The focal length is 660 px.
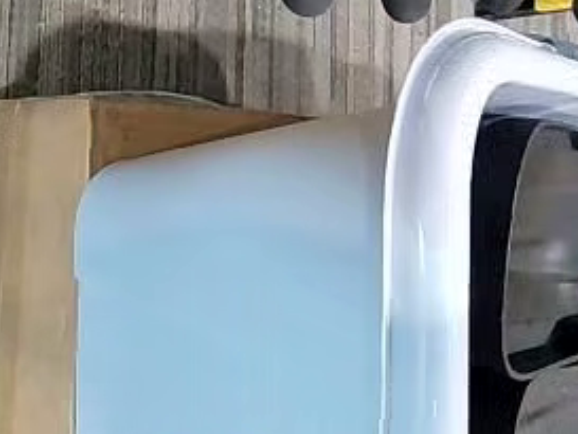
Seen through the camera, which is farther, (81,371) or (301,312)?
(81,371)

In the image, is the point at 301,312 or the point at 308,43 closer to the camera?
the point at 301,312

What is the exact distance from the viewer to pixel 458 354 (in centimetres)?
20.1

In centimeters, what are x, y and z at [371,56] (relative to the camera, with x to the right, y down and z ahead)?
(10.1, -20.2, 81.8)

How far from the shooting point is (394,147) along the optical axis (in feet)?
0.650

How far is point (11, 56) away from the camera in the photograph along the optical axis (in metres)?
0.547

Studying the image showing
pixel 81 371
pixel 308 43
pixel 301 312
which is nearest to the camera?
pixel 301 312

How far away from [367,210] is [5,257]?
0.320 metres

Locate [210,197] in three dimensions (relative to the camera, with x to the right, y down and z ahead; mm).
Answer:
(-33, -9, 315)

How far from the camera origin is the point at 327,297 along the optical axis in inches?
9.86

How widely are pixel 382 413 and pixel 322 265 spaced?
0.064 meters

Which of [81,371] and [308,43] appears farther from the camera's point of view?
[308,43]

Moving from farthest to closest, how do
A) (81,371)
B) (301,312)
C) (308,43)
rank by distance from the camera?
(308,43) > (81,371) > (301,312)

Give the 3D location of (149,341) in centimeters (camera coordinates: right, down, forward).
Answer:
(-6.5, 6.0, 35.7)

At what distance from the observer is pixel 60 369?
42.9cm

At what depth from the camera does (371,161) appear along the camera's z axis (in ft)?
0.755

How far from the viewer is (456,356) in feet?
0.656

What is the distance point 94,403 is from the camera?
0.403 m

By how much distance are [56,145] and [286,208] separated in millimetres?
219

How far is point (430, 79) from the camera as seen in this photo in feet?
0.670

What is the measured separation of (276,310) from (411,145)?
107mm

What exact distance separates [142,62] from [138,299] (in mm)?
310
